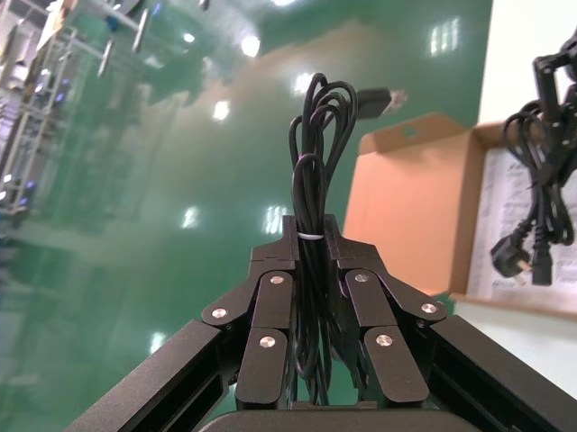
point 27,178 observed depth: 376.6 centimetres
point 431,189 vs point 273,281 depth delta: 43.2 centimetres
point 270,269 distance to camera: 12.5 centimetres
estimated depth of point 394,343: 9.3 centimetres
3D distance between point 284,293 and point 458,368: 4.8 centimetres
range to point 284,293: 11.1 centimetres
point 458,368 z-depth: 9.6 centimetres
